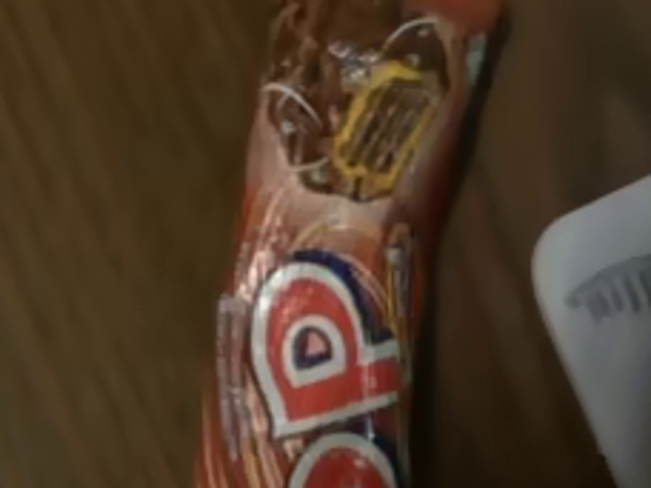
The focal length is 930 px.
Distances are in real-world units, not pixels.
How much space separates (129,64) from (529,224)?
9.1 cm

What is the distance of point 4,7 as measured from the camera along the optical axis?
0.192 meters

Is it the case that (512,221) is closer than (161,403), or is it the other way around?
(161,403)

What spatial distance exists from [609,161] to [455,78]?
0.046 metres

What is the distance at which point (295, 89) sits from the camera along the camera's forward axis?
186 millimetres

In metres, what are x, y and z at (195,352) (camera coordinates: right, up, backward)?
(-0.025, -0.022, -0.186)

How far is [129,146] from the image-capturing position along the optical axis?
19.1cm

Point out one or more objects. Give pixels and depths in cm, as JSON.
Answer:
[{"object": "candy bar", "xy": [304, 389], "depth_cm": 17.3}]

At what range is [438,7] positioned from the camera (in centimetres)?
20.0

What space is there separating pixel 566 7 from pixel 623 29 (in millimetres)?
15

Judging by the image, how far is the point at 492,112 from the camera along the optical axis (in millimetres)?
209

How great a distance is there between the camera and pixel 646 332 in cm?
17.0

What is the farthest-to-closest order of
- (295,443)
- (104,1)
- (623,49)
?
(623,49), (104,1), (295,443)

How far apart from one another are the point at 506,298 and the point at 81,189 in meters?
0.091

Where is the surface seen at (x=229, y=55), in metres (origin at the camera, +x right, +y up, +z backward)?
(-0.019, 0.039, -0.199)

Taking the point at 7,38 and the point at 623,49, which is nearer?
the point at 7,38

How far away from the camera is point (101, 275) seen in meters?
0.186

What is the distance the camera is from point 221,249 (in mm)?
191
